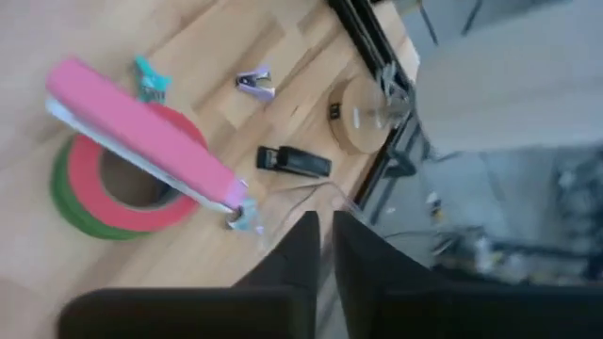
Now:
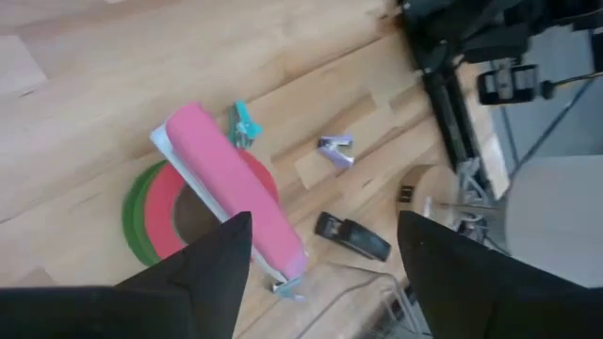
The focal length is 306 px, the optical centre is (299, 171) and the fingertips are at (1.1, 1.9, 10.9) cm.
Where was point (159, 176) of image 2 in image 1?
[73, 148]
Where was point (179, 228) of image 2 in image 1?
[113, 192]
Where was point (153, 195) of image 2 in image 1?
[74, 169]
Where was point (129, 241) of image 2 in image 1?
[69, 220]
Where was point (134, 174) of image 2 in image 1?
[50, 157]
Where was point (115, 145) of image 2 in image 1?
[14, 130]
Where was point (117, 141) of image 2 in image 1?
[14, 126]
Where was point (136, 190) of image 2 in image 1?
[57, 173]
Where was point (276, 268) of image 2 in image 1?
[216, 201]
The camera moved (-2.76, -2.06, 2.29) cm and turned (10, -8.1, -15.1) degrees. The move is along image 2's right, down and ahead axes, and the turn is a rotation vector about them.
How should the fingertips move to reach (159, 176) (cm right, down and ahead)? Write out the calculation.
Same point in image 1: (73, 148)
Lens distortion: small
With the camera's turn undone = (73, 148) rotated by (-10, 8.1, 15.1) degrees = (141, 153)
Parallax in y = 153 − 176 = -23 px
Pixels from centre = 153 − 171 = -18 px
Depth = (focal length × move down − pixels from centre × move ahead) ÷ parallax = (306 × (-2.06) − (-18) × 2.29) ÷ (-23) = (-630.36 − (-41.22)) ÷ (-23) = -589.14 ÷ (-23) = 25.6 cm
Right of the camera = (x − centre x) × depth ÷ focal length = (159 − 299) × 25.6 ÷ 306 = -11.7 cm
Down from the camera = (y − centre y) × depth ÷ focal length = (176 − 171) × 25.6 ÷ 306 = 0.4 cm
From the fingertips = (right, down, depth) − fingertips = (-11.7, 0.4, 25.6) − (1.1, 1.9, 10.9) = (-12.8, -1.5, 14.7) cm
Between the fingers? no
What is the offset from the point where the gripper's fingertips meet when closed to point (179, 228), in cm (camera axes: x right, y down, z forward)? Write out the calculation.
Same point in image 1: (113, 192)
Lens distortion: small
With the camera's turn undone = (113, 192) rotated by (-10, 8.1, 15.1) degrees = (160, 201)
Parallax in y = 201 − 228 = -27 px
Pixels from centre = 201 − 171 = 30 px
Depth = (focal length × move down − pixels from centre × move ahead) ÷ parallax = (306 × (-2.06) − 30 × 2.29) ÷ (-27) = (-630.36 − 68.7) ÷ (-27) = -699.06 ÷ (-27) = 25.9 cm
Right of the camera = (x − centre x) × depth ÷ focal length = (179 − 299) × 25.9 ÷ 306 = -10.2 cm
Down from the camera = (y − centre y) × depth ÷ focal length = (228 − 171) × 25.9 ÷ 306 = 4.8 cm
From the fingertips = (right, down, depth) − fingertips = (-10.2, 4.8, 25.9) − (1.1, 1.9, 10.9) = (-11.3, 2.9, 15.0) cm
Between the fingers? no
